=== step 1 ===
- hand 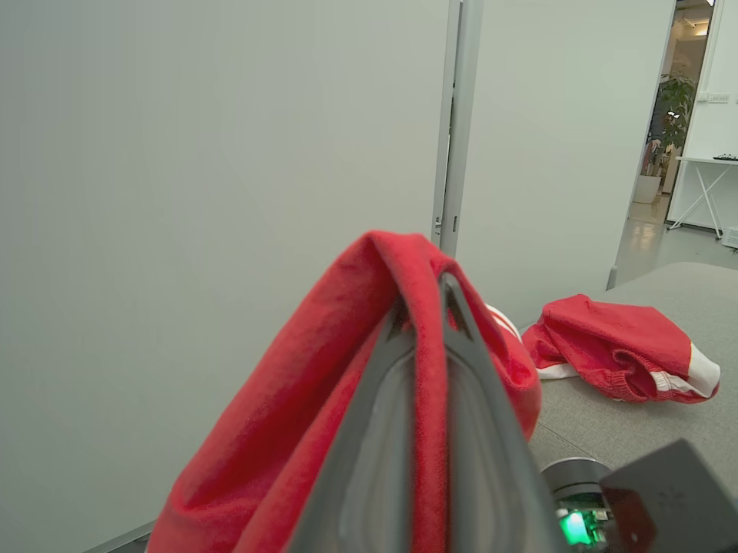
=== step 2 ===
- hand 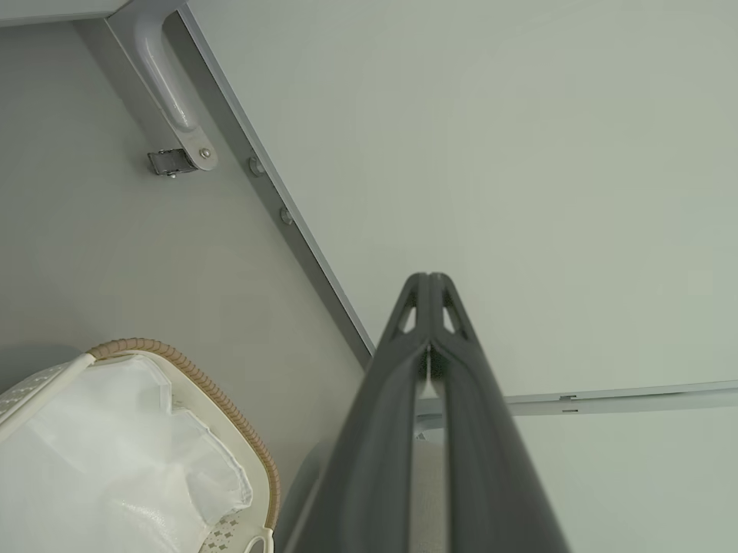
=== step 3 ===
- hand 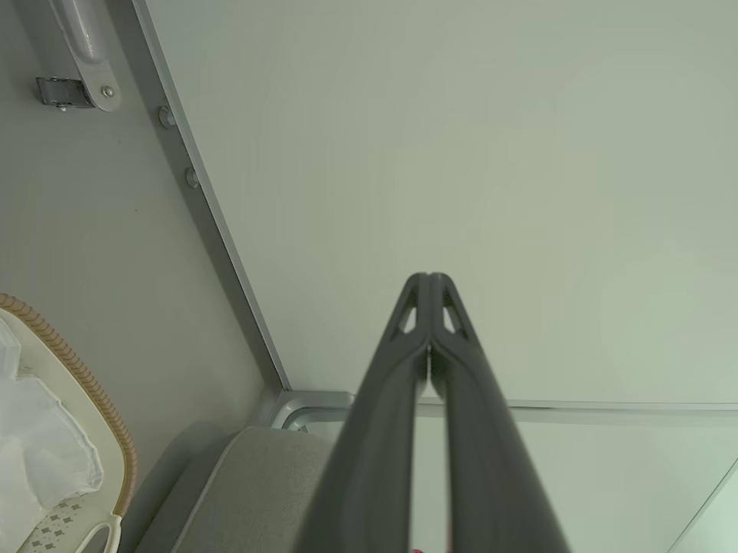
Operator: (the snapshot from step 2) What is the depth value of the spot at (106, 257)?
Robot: About 48.8 centimeters
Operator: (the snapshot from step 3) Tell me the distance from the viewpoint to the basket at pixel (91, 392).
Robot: About 39.4 centimeters
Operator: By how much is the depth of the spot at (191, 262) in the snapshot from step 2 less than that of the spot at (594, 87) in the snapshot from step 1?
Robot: 34.2 centimeters
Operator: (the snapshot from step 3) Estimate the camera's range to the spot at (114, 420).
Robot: About 41.5 centimeters
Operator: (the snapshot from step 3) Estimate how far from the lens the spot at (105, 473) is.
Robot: About 43.6 centimeters
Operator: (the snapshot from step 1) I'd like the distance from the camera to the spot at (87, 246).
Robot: About 45.2 centimeters
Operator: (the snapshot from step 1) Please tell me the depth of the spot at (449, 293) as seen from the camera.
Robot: About 9.2 centimeters
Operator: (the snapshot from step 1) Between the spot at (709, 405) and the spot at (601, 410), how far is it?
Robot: About 13.5 centimeters
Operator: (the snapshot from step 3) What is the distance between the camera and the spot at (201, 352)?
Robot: About 75.7 centimeters
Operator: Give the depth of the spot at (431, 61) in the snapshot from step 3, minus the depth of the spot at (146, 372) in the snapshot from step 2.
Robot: 10.6 centimeters
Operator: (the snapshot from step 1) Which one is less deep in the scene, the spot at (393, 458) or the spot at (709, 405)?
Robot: The spot at (393, 458)
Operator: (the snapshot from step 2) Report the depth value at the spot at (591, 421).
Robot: About 80.9 centimeters
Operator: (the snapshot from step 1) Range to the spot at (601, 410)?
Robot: About 42.1 centimeters
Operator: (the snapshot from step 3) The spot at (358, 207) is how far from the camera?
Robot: About 63.1 centimeters
